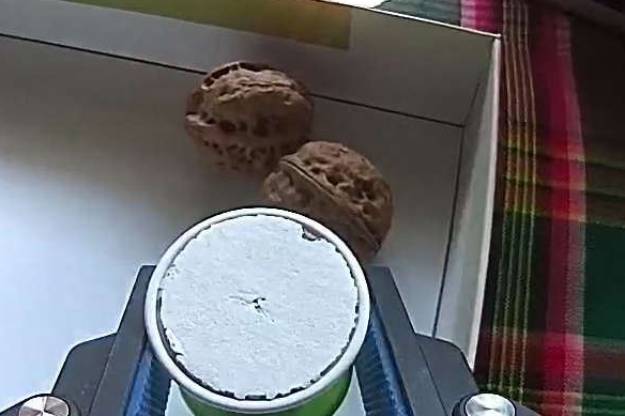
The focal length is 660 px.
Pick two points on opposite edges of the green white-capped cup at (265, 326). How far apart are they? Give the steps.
Physical size ≈ 3.2 cm
Edge pixels: (148, 290), (356, 355)
Apparent size = sqrt((356 - 148)^2 + (355 - 290)^2) = 218 px
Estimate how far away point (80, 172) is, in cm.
17.1
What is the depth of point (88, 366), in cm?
8.8
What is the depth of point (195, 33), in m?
0.18
